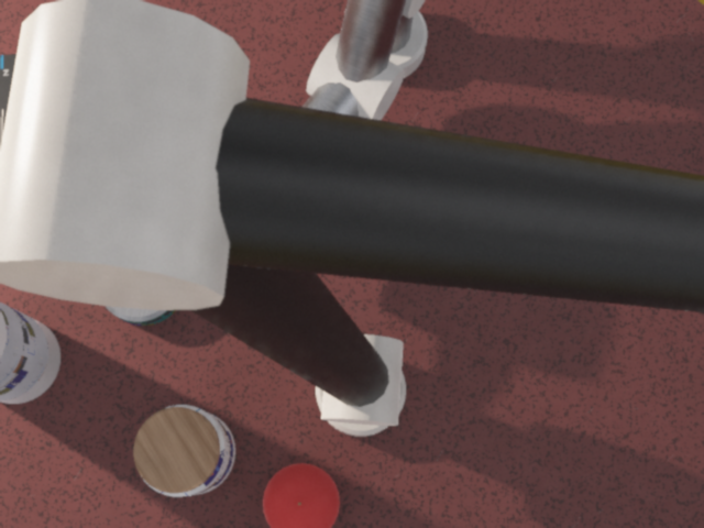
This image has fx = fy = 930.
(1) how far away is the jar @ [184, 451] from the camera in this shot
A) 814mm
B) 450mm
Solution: A) 814mm
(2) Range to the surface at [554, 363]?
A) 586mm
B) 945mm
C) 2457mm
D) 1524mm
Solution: B) 945mm
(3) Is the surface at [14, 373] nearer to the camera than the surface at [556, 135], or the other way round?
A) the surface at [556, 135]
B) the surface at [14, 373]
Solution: B) the surface at [14, 373]
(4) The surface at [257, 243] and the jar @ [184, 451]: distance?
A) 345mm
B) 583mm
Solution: B) 583mm
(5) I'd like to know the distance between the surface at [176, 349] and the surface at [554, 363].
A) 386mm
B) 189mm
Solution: A) 386mm
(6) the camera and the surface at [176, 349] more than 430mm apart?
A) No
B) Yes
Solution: B) Yes
